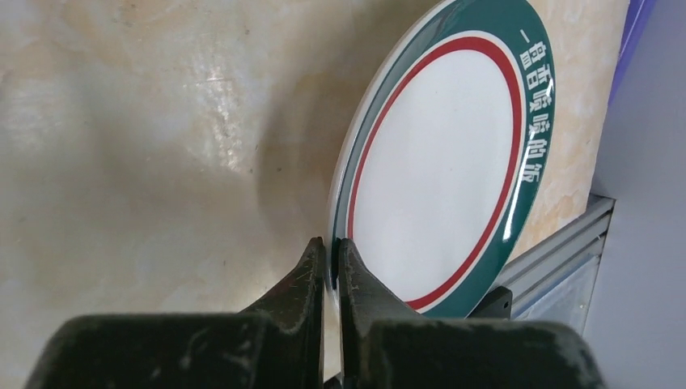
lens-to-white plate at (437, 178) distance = 0.205 m.
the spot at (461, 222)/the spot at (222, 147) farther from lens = The spot at (461, 222).
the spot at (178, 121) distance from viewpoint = 0.129 m.
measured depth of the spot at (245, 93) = 0.139 m.
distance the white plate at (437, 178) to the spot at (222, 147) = 0.122 m.
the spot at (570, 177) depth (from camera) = 0.333 m.
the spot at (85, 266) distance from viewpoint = 0.125 m.
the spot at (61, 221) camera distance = 0.117 m.
